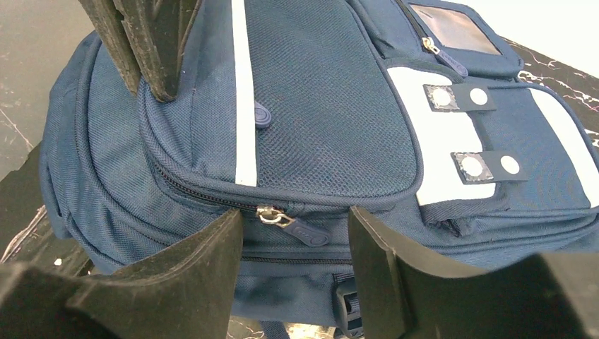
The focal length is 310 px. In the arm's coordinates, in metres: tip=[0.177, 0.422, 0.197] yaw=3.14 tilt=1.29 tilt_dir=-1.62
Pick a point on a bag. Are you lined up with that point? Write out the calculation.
Bag: pixel (404, 130)
Where the gripper would land, going straight down: (283, 208)
Gap right in the picture ≈ 0.073 m
Gap up in the picture ≈ 0.053 m
Picture right, in the arm's axes = (cos(yaw), sin(yaw)) = (cos(3.14), sin(3.14)) = (-1.000, 0.002)
Picture up, in the arm's axes = (-sin(yaw), cos(yaw)) = (-0.002, -1.000)
Move = gap right * picture right + gap up * picture up = 0.073 * (-1.000, 0.002) + 0.053 * (-0.002, -1.000) = (-0.073, -0.053) m
Target = tip + move = (0.177, 0.422) + (-0.073, -0.053) = (0.104, 0.369) m
Length of the move = sqrt((-0.073)^2 + (-0.053)^2) = 0.090 m
Lined up (within 0.02 m)? 0.090 >= 0.02, so no
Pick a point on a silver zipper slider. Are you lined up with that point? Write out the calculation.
Silver zipper slider: pixel (313, 236)
Where the gripper would land, going straight down: (283, 208)
Gap right in the picture ≈ 0.015 m
Gap up in the picture ≈ -0.012 m
Picture right, in the arm's axes = (cos(yaw), sin(yaw)) = (cos(3.14), sin(3.14)) = (-1.000, 0.002)
Picture up, in the arm's axes = (-sin(yaw), cos(yaw)) = (-0.002, -1.000)
Move = gap right * picture right + gap up * picture up = 0.015 * (-1.000, 0.002) + (-0.012) * (-0.002, -1.000) = (-0.015, 0.012) m
Target = tip + move = (0.177, 0.422) + (-0.015, 0.012) = (0.162, 0.434) m
Length of the move = sqrt((-0.015)^2 + 0.012^2) = 0.019 m
Lined up (within 0.02 m)? 0.019 < 0.02, so yes
